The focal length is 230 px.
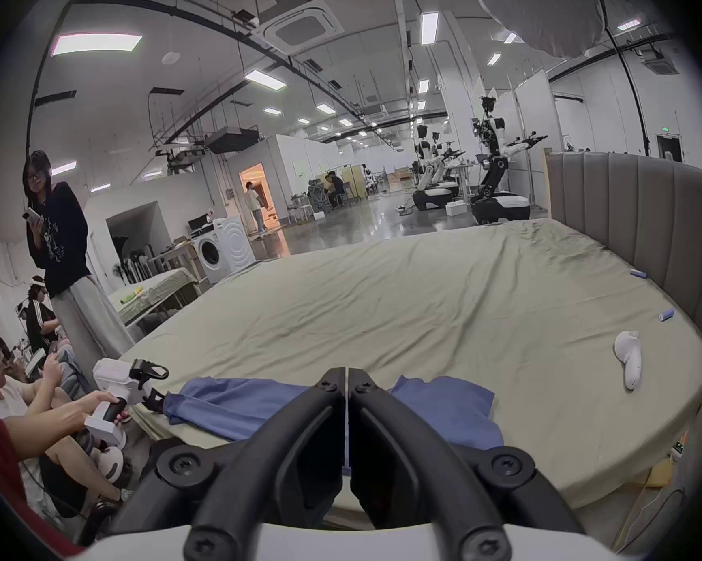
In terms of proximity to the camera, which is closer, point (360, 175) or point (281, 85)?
point (281, 85)

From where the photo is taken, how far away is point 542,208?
2.388 meters

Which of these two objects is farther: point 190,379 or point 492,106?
point 492,106

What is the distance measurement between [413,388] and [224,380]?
0.405m

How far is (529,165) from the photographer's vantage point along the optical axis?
240.7cm

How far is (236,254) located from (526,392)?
3.320m

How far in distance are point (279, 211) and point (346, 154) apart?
3.025 metres

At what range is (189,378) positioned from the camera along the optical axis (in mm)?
478

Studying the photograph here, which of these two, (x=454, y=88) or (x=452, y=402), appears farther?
(x=454, y=88)

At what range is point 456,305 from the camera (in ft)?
1.725

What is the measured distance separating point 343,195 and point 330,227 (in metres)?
2.902

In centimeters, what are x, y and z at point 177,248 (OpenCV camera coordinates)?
(-266.6, -48.9, 287.1)

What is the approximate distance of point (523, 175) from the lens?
2.699 m

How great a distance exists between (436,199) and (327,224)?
2.483 metres

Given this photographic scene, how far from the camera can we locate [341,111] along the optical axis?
671.7cm

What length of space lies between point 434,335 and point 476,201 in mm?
2405

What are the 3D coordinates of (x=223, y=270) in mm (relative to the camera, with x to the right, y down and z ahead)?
(-1750, -134, 2860)

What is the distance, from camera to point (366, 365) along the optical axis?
1.402 feet

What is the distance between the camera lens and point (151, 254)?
590.1 centimetres

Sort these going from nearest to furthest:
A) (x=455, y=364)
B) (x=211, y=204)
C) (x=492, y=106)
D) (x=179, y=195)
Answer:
(x=455, y=364) → (x=492, y=106) → (x=179, y=195) → (x=211, y=204)

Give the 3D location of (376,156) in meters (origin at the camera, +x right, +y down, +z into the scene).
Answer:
(0.873, -4.175, 7.066)

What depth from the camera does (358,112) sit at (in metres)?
6.777

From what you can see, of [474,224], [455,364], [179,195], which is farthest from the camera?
[179,195]
